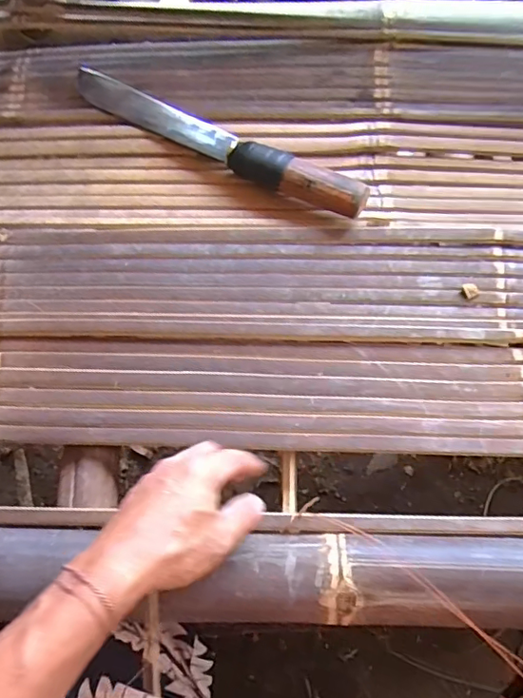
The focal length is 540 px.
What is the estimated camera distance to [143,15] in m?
0.638

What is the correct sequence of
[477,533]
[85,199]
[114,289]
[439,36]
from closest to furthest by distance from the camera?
[477,533] < [114,289] < [85,199] < [439,36]

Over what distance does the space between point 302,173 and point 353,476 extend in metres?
0.441

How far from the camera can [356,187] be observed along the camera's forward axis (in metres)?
0.487

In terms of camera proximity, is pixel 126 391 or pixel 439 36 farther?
pixel 439 36

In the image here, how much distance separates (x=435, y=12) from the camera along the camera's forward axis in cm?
62.9

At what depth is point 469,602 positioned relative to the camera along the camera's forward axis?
1.279ft

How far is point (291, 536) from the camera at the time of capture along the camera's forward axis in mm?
422

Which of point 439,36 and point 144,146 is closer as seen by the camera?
point 144,146

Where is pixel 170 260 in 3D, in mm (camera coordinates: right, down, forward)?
(-85, -83, 501)

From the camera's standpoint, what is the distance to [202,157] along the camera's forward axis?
53.4 cm

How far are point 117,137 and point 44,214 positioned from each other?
0.109 meters

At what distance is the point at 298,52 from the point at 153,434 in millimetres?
440

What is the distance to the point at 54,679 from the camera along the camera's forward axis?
275 mm

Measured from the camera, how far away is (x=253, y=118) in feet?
1.823

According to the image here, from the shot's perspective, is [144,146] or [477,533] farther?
[144,146]

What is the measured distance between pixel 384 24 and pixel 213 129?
24.0 cm

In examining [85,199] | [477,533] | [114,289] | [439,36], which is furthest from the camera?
[439,36]

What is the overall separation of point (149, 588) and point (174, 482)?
6.5 centimetres

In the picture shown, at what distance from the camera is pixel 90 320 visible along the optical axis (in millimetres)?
480

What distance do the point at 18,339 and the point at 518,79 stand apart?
0.579 m

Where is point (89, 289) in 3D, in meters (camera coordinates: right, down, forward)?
(-0.157, -0.055, 0.491)

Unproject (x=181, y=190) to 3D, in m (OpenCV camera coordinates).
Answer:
(-0.080, -0.157, 0.532)
